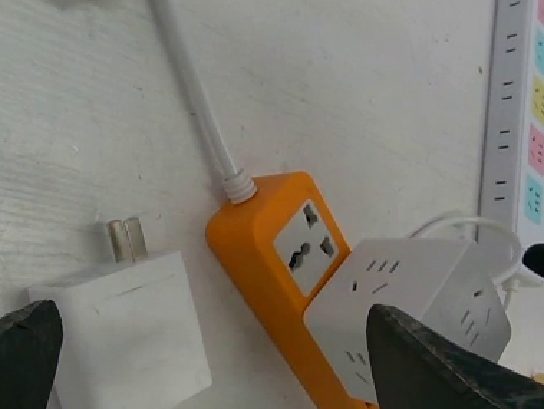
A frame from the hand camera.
| measured distance the white charger seen at x=135, y=342 to the cube seen at x=398, y=277 | 0.113 m |
| Distance (point x=121, y=172, point x=338, y=151) | 0.145 m |
| depth to point x=441, y=145 | 0.420 m |
| point x=441, y=145 to point x=477, y=145 straight line | 0.058 m |
| measured depth of the cube seen at x=398, y=277 | 0.240 m |
| depth to point x=477, y=145 | 0.462 m |
| depth reading for the white charger seen at x=135, y=342 | 0.192 m |
| line length point x=434, y=270 to point x=49, y=170 | 0.158 m |
